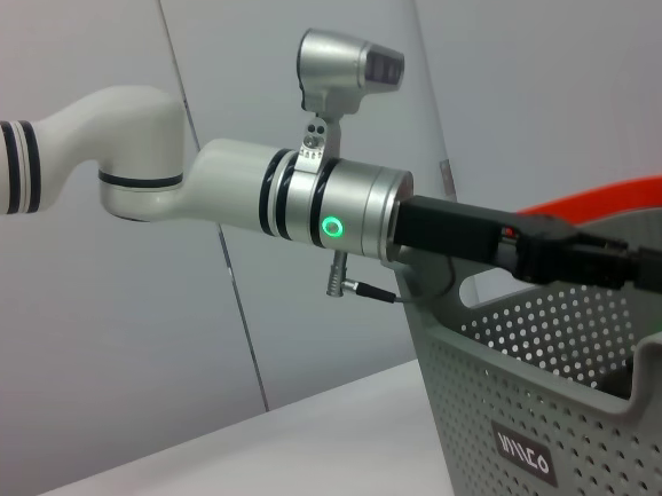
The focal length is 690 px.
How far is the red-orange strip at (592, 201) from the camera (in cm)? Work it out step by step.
True size ≈ 2.3 cm
Endpoints: (590, 190), (596, 217)
Apparent size = √((596 - 590)² + (217 - 190)²) = 28 px
Distance = focal length × true size / apparent size = 690 × 2.3 / 28 = 56.7 cm
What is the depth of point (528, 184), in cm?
75.0
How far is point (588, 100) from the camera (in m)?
0.641
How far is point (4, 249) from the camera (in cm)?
81.8
